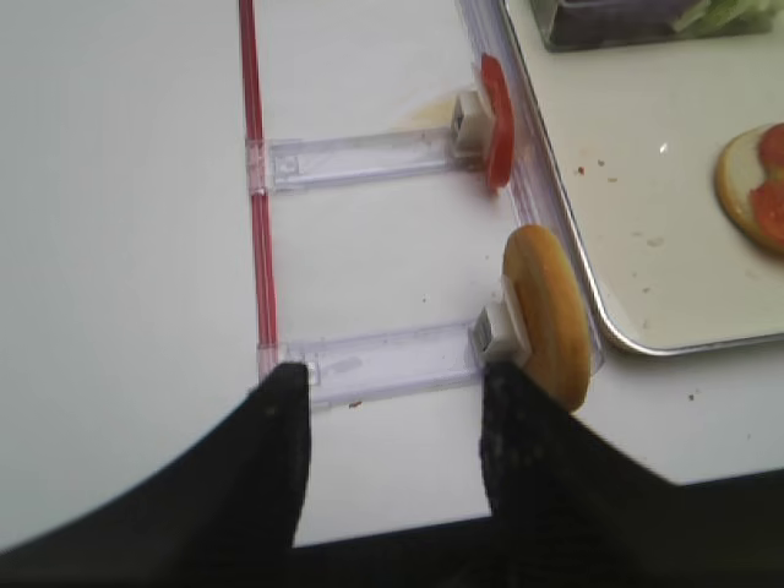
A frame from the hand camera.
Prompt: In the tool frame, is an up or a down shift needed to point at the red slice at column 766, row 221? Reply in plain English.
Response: Move down.

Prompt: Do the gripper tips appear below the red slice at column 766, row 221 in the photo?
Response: Yes.

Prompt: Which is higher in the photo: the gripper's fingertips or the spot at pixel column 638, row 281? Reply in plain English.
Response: The spot at pixel column 638, row 281 is higher in the photo.

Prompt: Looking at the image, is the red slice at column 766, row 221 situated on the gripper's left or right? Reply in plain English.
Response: The red slice at column 766, row 221 lies to the gripper's right.

